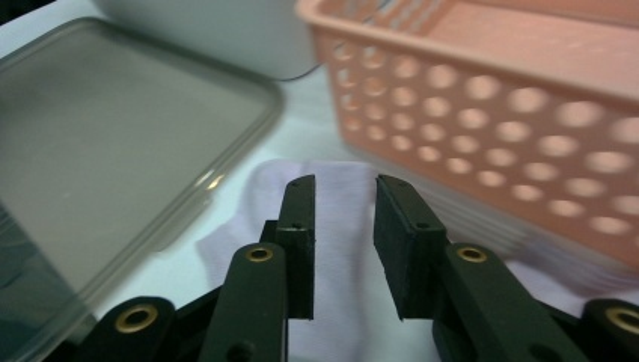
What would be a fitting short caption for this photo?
Gripper above a lavender cloth
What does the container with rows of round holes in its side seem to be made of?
It seems to be made of plastic.
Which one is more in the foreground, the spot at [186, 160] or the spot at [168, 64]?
The spot at [186, 160], I think.
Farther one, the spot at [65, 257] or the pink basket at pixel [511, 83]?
The spot at [65, 257], I'd say.
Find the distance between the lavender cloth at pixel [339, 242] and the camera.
16.1 centimeters, roughly.
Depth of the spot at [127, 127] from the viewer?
Looks like 24.2 centimeters.
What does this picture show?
A black two-fingered gripper is held over a white surface with a pale lavender cloth, a peach-pink perforated basket and a flat grey tray-like object with a rim.
